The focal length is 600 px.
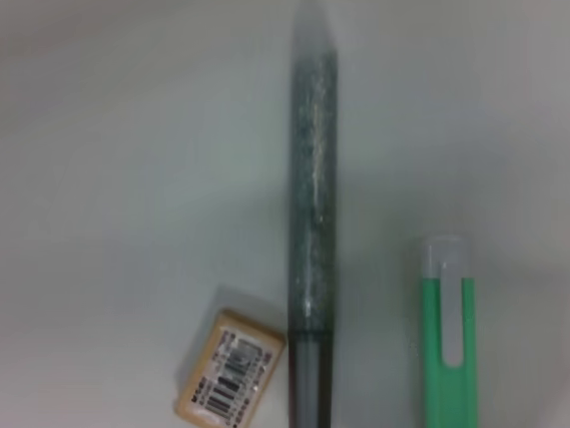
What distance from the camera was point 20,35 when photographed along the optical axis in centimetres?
19.0

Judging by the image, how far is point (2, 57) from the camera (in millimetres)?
190

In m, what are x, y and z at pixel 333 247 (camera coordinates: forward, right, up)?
(0.183, 0.015, -0.010)

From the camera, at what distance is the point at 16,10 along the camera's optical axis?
190mm

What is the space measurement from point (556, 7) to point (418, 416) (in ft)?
0.435

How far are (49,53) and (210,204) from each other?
0.222 ft

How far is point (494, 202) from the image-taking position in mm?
186

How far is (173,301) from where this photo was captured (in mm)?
187

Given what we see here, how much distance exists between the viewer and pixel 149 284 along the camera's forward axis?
0.615 ft

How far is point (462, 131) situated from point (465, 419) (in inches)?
3.37

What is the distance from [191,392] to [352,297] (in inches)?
2.16

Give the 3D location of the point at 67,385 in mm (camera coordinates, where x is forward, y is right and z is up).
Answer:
(187, -66, -52)

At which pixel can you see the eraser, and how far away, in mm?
[230, 376], 175 mm

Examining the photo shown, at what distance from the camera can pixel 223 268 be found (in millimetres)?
187

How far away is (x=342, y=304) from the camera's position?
7.32 inches
